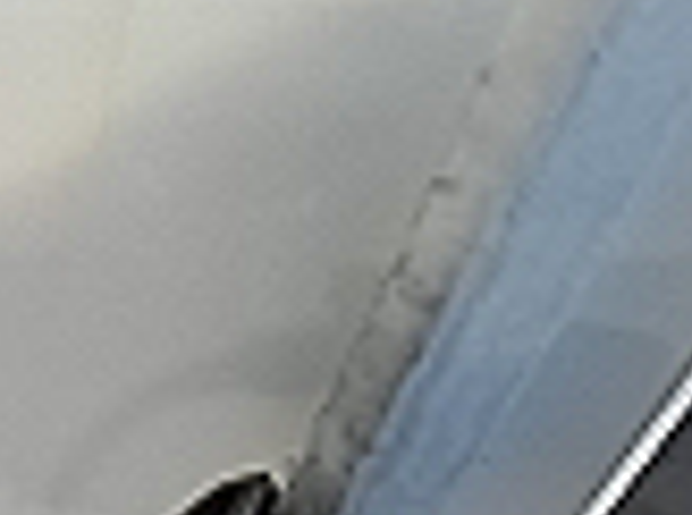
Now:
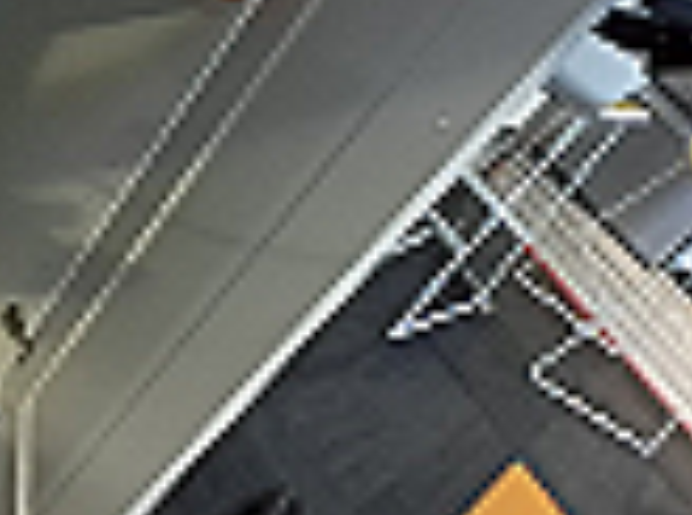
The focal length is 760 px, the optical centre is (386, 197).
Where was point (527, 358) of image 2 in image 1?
out of view
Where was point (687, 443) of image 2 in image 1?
out of view
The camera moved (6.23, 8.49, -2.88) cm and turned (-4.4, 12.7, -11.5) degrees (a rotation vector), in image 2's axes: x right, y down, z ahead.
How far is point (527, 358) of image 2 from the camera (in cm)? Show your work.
Match in image 1: out of view, so can't triangulate
Depth ≈ 226.5 cm
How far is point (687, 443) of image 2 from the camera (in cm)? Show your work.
Match in image 1: out of view, so can't triangulate
Depth ≈ 259.8 cm
